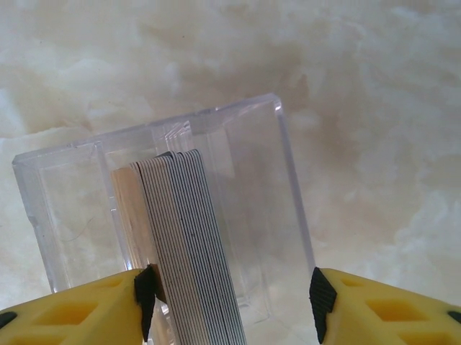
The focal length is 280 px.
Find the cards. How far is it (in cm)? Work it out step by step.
Pixel: (191, 237)
Edges: (157, 261), (222, 244)
Span in pixels = √((222 - 157)² + (261 - 244)²) = 67 px
True span ≈ 2.2 cm
Depth = focal length · true span / span in pixels = 280 · 2.2 / 67 = 9.2 cm
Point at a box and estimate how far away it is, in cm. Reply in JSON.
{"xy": [252, 158], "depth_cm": 16.4}
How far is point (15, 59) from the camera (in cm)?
14.5
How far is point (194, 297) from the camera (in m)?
0.092
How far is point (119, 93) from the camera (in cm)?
15.2
